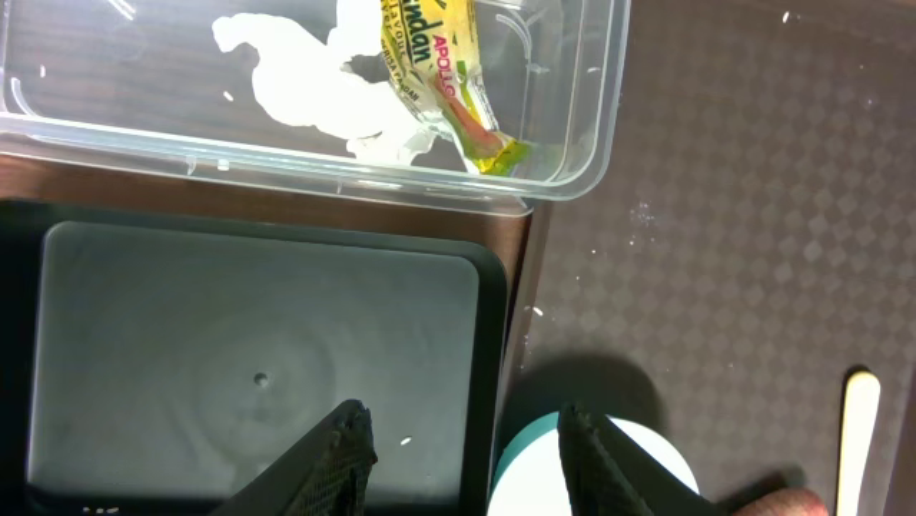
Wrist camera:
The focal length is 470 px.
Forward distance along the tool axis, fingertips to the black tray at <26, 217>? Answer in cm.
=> 15.2 cm
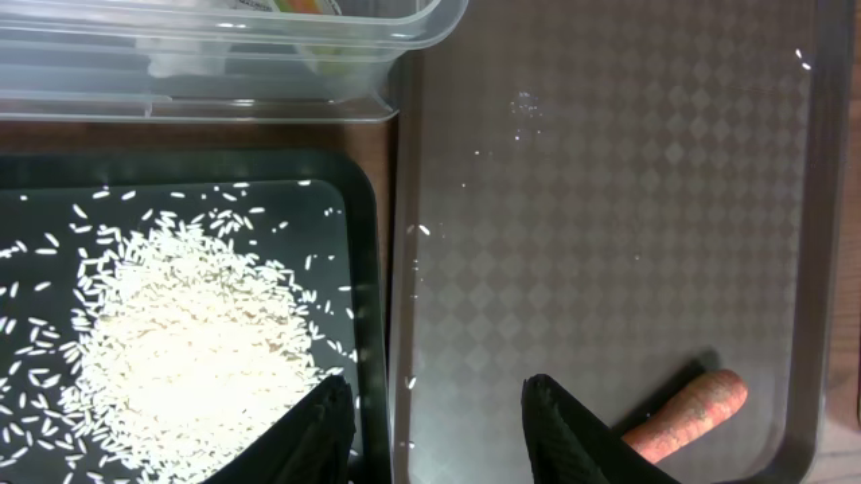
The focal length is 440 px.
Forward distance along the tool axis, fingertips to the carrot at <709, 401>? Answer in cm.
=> 11.9 cm
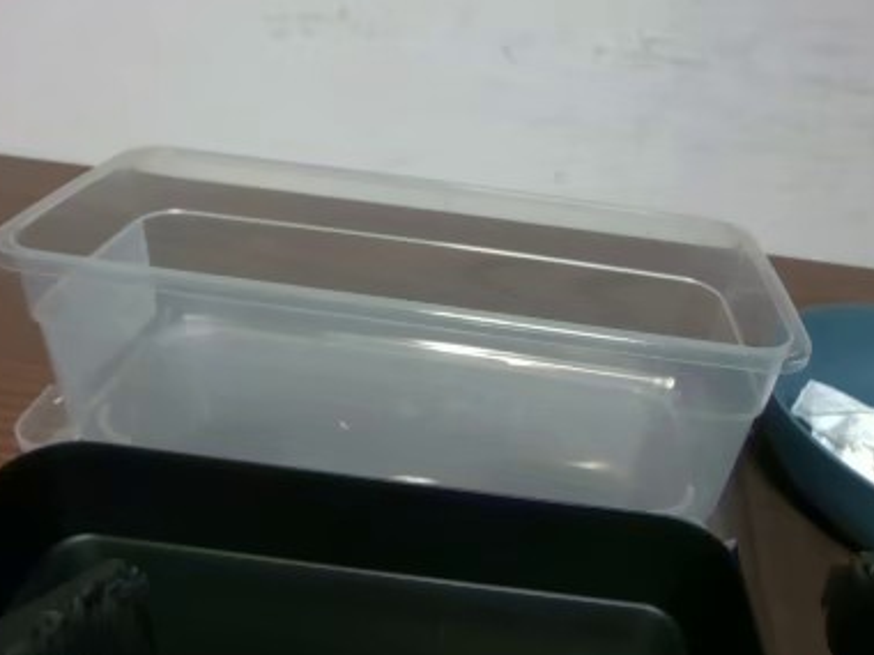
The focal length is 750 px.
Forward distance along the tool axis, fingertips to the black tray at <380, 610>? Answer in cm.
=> 13.6 cm
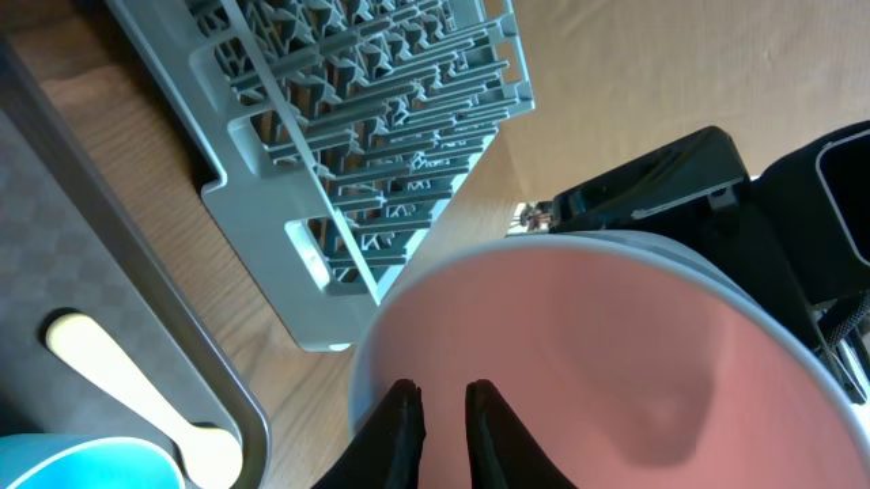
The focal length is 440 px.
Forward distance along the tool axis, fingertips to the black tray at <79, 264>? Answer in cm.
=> 13.7 cm
